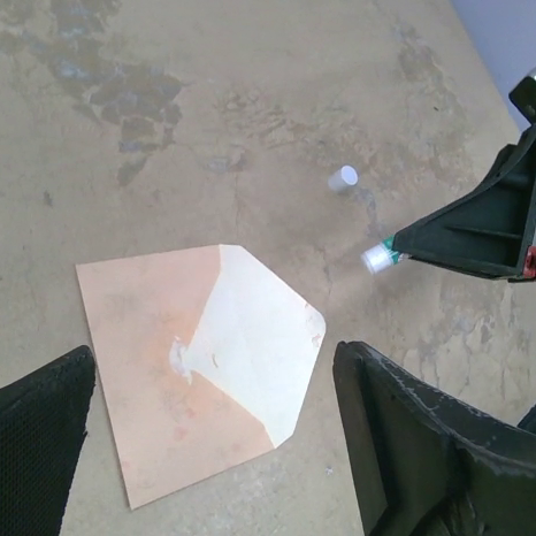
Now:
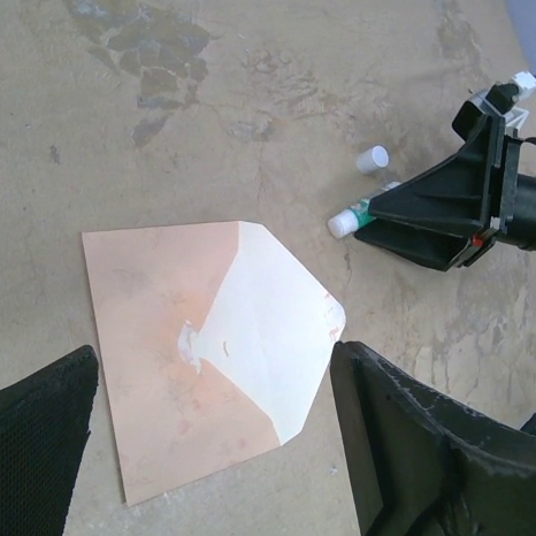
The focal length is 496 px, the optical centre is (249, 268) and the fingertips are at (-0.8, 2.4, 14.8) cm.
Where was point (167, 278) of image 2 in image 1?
[155, 300]
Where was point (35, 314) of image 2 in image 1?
[37, 339]
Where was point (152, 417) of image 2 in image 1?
[150, 426]
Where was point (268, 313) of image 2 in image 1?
[252, 326]
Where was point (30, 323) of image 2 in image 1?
[34, 347]
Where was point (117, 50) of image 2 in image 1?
[99, 104]
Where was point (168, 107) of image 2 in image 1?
[147, 149]
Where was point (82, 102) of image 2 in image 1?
[69, 152]
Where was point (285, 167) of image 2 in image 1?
[260, 192]
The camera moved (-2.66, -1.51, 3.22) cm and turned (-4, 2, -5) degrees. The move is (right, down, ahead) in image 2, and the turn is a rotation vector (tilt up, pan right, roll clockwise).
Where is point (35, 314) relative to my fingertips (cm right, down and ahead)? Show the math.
Match in image 1: (37, 339)
Lens distortion: small
Corrected for the turn = (37, 339) rotated by (4, -2, 5) degrees = (14, 285)
Disparity in y = 285 - 314 = -29 px
Pixels from centre = 285 - 268 = 17 px
Depth = (focal length × move down - pixels from centre × move ahead) / disparity = (496 × (-1.51) - 17 × 3.22) / (-29) = (-748.96 - 54.74) / (-29) = -803.7 / (-29) = 27.7 cm
Right of the camera = (x - centre x) × depth / focal length = (35 - 249) × 27.7 / 496 = -12.0 cm
Down from the camera = (y - centre y) × depth / focal length = (314 - 268) × 27.7 / 496 = 2.6 cm
From the fingertips = (right, down, depth) - fingertips = (-12.0, 2.6, 27.7) - (-0.8, 2.4, 14.8) = (-11.2, 0.2, 12.9) cm
Would closing now pinch that exact spot? no
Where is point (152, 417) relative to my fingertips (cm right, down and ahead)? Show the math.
Match in image 1: (150, 426)
Lens distortion: small
Corrected for the turn = (150, 426) rotated by (4, -2, 5) degrees = (122, 380)
Disparity in y = 380 - 417 = -37 px
Pixels from centre = 380 - 268 = 112 px
Depth = (focal length × move down - pixels from centre × move ahead) / disparity = (496 × (-1.51) - 112 × 3.22) / (-37) = (-748.96 - 360.64) / (-37) = -1109.6 / (-37) = 30.0 cm
Right of the camera = (x - centre x) × depth / focal length = (152 - 249) × 30.0 / 496 = -5.9 cm
Down from the camera = (y - centre y) × depth / focal length = (417 - 268) × 30.0 / 496 = 9.0 cm
From the fingertips = (right, down, depth) - fingertips = (-5.9, 9.0, 30.0) - (-0.8, 2.4, 14.8) = (-5.1, 6.6, 15.2) cm
Would closing now pinch that exact spot? no
